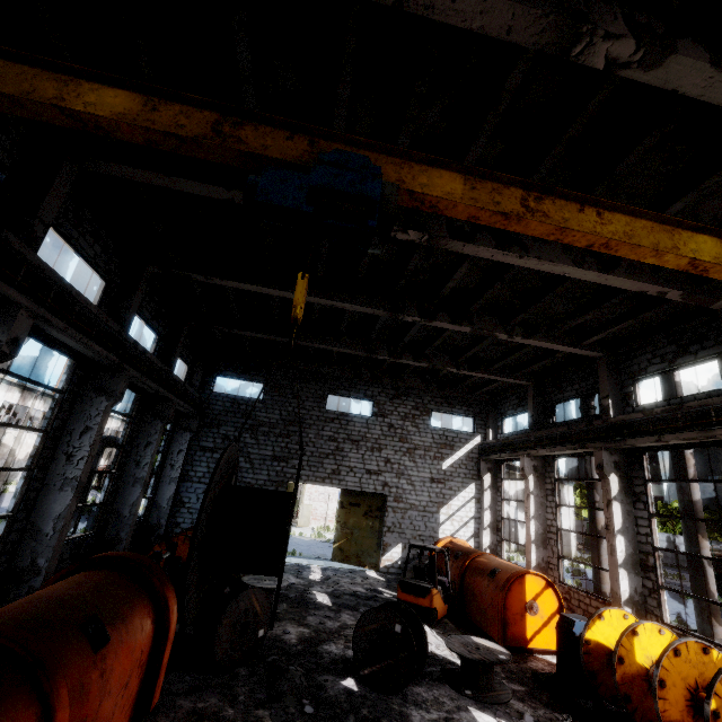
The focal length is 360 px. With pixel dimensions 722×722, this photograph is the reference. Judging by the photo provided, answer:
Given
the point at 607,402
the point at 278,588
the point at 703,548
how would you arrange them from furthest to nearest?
the point at 607,402 > the point at 703,548 > the point at 278,588

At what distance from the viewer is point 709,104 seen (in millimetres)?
6203

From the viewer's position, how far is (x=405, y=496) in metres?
20.2

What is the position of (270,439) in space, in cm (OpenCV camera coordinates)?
(-500, 432, 1988)

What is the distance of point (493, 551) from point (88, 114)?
2293 cm

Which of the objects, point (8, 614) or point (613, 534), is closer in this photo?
point (8, 614)

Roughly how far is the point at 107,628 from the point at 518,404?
1956cm

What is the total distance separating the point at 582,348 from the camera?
13977 mm

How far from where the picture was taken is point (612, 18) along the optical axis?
487cm

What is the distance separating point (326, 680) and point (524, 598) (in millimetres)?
6964

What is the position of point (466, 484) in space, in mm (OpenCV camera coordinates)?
(6127, 7175, 20969)

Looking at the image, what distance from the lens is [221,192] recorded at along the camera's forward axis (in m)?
8.40

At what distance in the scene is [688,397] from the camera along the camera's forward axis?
36.7 feet

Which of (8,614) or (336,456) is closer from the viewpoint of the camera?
(8,614)

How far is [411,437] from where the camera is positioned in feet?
69.8

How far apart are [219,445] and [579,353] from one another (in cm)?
1767

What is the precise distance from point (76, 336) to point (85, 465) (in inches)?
155

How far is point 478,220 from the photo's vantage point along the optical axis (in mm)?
5406

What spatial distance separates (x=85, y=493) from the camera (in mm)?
17391

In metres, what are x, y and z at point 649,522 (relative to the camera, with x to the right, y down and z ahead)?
(9.37, 5.26, 11.73)

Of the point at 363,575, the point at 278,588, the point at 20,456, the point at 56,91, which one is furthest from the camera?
the point at 20,456

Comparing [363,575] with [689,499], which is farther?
[363,575]

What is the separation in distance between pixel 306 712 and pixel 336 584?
372 inches
